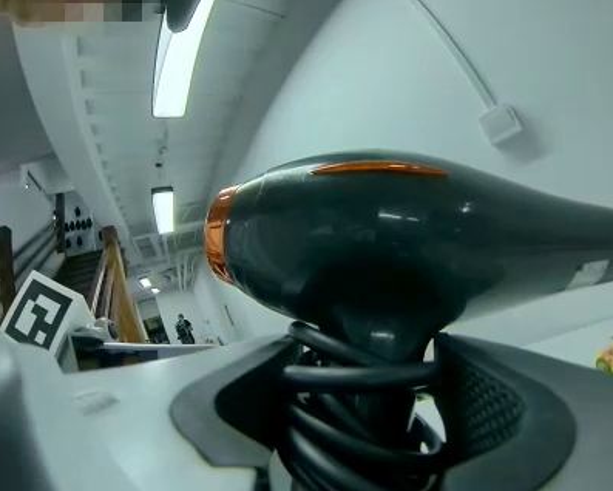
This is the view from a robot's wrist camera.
> whats closer to the camera the spot at (178, 45) or the spot at (358, 182)
Answer in JSON.
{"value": "spot at (358, 182)"}
> dryer visible? Answer in JSON.
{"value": true}
> The spot at (325, 308) to the spot at (300, 270), how far, in millimeters? Answer in JSON.
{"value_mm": 20}
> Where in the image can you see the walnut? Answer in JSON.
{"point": null}
